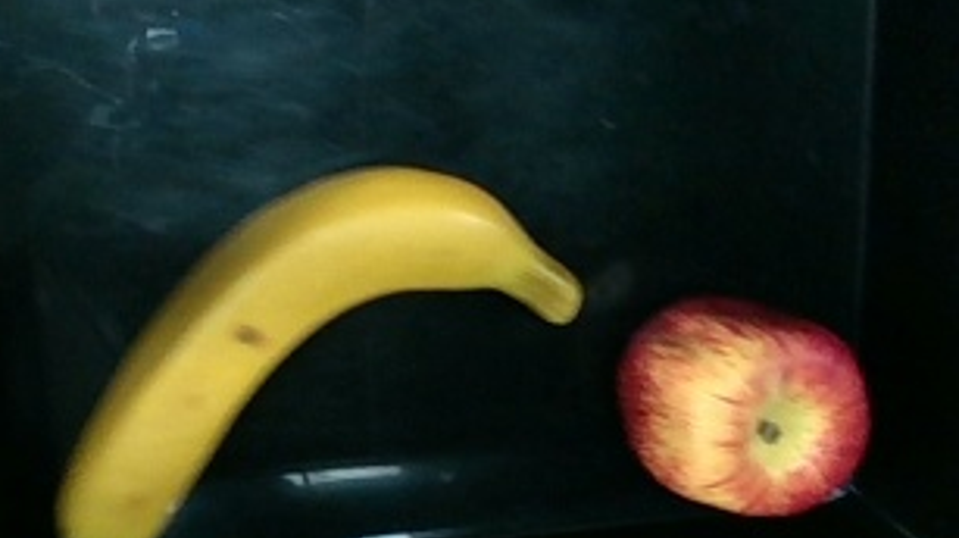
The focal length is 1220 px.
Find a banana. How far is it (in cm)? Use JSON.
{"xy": [360, 236], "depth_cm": 37.8}
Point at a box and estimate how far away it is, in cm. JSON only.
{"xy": [776, 67], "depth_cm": 41.3}
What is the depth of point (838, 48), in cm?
41.3
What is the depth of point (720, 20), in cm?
40.7
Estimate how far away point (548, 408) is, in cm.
43.5
